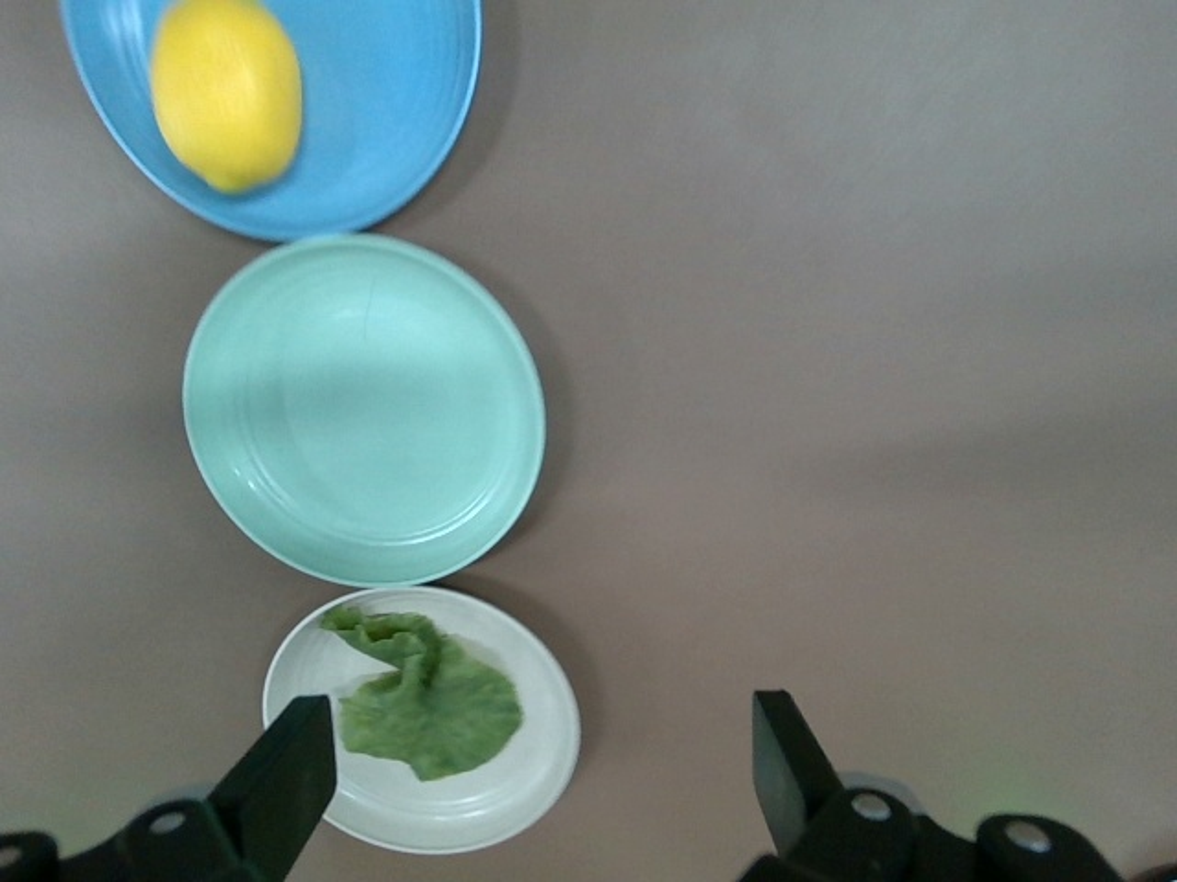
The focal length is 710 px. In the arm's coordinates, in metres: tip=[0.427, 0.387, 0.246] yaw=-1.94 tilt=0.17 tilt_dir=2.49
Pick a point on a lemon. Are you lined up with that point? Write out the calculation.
Lemon: pixel (227, 81)
Spot straight below the gripper: (590, 430)
Error right in the picture ≈ -0.147 m
Error up in the picture ≈ 0.168 m
Picture right, in the arm's axes = (cos(yaw), sin(yaw)) = (cos(-1.94), sin(-1.94)) = (-0.361, -0.933)
Picture up, in the arm's axes = (-sin(yaw), cos(yaw)) = (0.933, -0.361)
Move = error right × picture right + error up × picture up = -0.147 × (-0.361, -0.933) + 0.168 × (0.933, -0.361) = (0.210, 0.077) m
New position = tip + move = (0.427, 0.387) + (0.210, 0.077) = (0.637, 0.464) m
Distance to move = √(0.210² + 0.077²) = 0.224 m
Lined up (within 0.02 m)? 0.224 ≥ 0.02, so no
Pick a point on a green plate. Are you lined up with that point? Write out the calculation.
Green plate: pixel (365, 395)
Spot straight below the gripper: (590, 430)
Error right in the picture ≈ -0.119 m
Error up in the picture ≈ 0.024 m
Picture right, in the arm's axes = (cos(yaw), sin(yaw)) = (cos(-1.94), sin(-1.94)) = (-0.361, -0.933)
Picture up, in the arm's axes = (-sin(yaw), cos(yaw)) = (0.933, -0.361)
Move = error right × picture right + error up × picture up = -0.119 × (-0.361, -0.933) + 0.024 × (0.933, -0.361) = (0.065, 0.102) m
New position = tip + move = (0.427, 0.387) + (0.065, 0.102) = (0.492, 0.489) m
Distance to move = √(0.065² + 0.102²) = 0.121 m
Lined up (within 0.02 m)? 0.121 ≥ 0.02, so no
